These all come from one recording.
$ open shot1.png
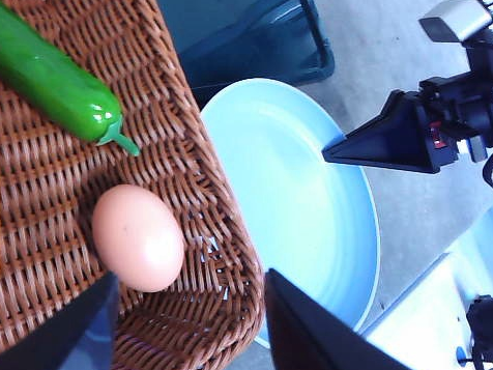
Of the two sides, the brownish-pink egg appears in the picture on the left.
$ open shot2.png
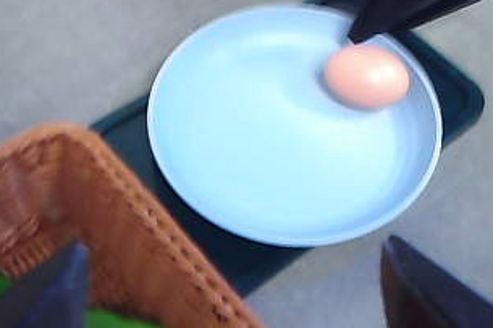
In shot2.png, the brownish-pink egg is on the right.
